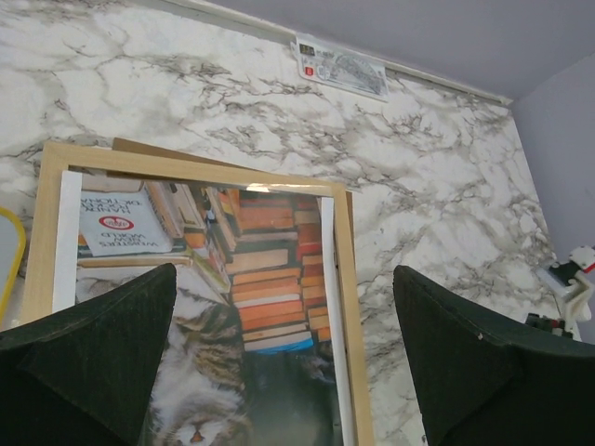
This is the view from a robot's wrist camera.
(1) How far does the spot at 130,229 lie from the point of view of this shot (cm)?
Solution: 36.0
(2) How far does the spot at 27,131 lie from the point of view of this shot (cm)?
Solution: 34.4
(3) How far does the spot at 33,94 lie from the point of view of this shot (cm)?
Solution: 35.6
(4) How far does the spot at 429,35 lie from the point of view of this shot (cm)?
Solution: 61.2
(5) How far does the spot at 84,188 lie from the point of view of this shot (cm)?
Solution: 34.2
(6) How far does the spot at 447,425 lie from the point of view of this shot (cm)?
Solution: 9.6
